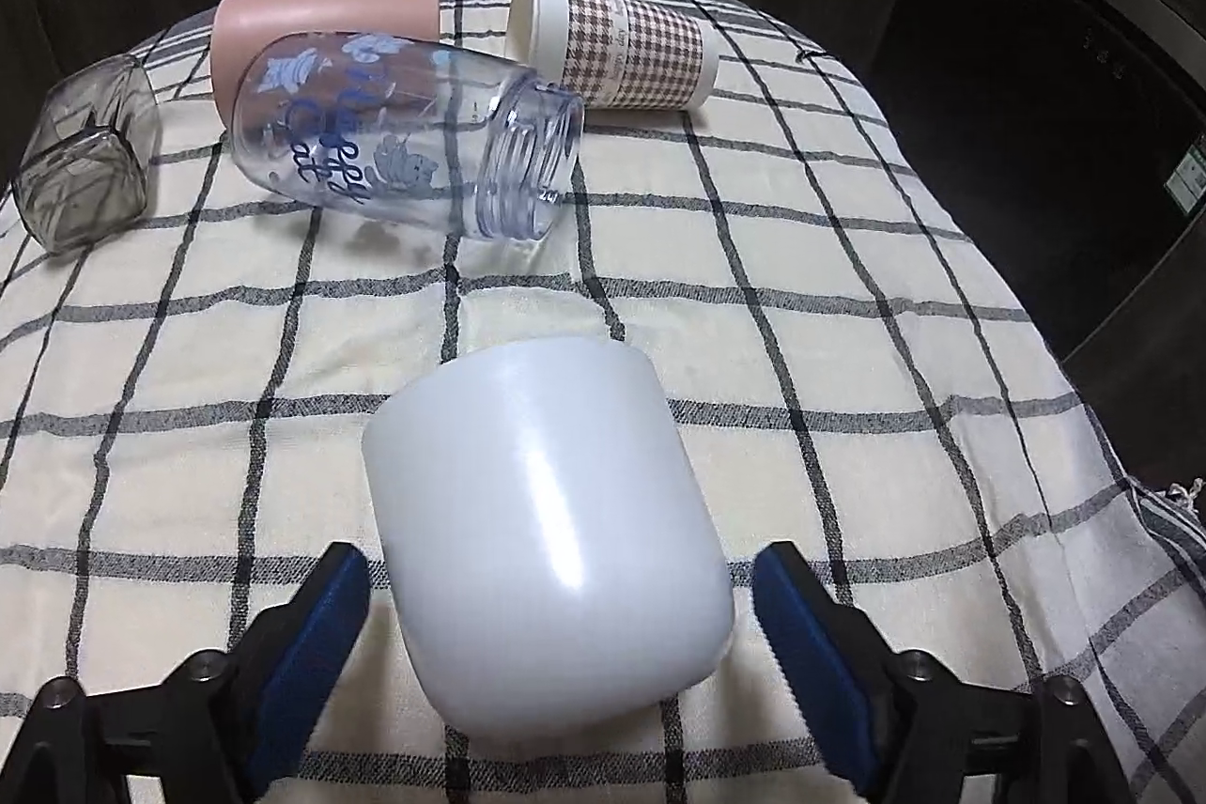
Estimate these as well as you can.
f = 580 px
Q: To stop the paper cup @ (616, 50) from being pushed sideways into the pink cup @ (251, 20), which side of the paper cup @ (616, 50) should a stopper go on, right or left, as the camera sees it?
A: Left
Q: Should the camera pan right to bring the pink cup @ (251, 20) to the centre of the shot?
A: No
